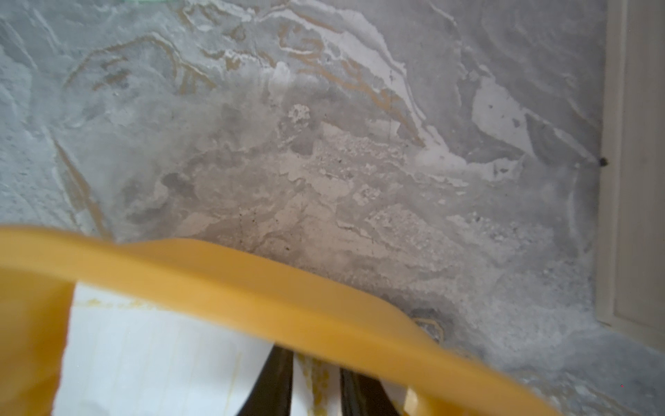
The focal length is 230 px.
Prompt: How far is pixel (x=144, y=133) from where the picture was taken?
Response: Around 102 millimetres.

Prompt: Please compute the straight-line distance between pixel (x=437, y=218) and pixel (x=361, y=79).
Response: Around 66 millimetres.

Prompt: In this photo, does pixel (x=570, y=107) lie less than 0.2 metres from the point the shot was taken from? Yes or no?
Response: Yes.

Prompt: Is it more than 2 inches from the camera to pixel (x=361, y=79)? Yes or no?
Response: Yes.

